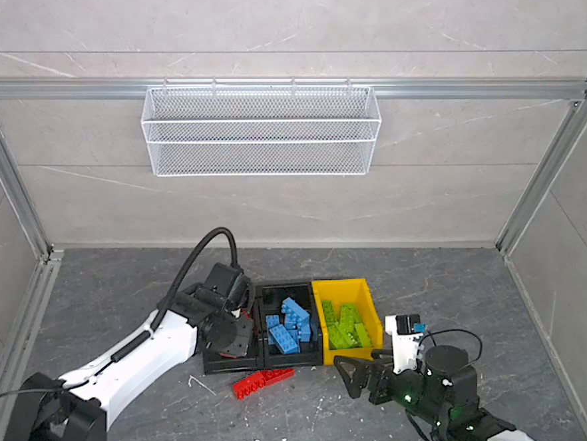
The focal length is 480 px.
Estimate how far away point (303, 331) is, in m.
1.033
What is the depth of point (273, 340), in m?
1.009
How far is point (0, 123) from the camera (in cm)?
101.3
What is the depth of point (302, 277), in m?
1.172
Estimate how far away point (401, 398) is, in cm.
74.5
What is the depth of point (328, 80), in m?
0.930
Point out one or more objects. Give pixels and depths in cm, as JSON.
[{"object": "blue long lego brick", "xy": [289, 346], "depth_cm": 99.7}, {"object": "green lego brick", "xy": [362, 337], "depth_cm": 101.9}, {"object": "green long lego brick", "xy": [347, 314], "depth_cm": 105.1}, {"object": "green lego brick", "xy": [341, 336], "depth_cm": 103.4}, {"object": "white wire mesh basket", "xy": [186, 136], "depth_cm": 90.3}]
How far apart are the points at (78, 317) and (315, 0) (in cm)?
79.8
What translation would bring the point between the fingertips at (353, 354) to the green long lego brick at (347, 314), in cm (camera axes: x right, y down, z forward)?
2.9, -6.0, 19.6
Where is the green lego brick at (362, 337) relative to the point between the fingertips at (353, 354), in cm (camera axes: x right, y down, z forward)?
5.4, -1.4, 16.4
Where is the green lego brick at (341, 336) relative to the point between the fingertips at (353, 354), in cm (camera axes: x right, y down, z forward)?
1.3, -1.5, 17.8
